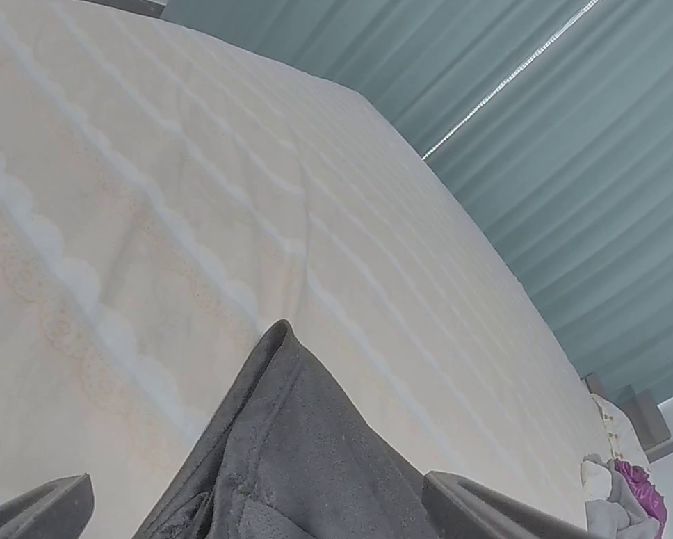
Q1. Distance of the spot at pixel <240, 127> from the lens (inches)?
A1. 13.8 in.

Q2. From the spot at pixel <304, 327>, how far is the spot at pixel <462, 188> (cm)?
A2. 151.5 cm.

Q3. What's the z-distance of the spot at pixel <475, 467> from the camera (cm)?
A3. 28.9 cm.

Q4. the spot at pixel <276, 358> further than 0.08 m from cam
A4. Yep.

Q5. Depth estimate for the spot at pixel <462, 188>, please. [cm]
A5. 157.6 cm.

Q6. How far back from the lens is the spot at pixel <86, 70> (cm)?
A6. 22.7 cm.

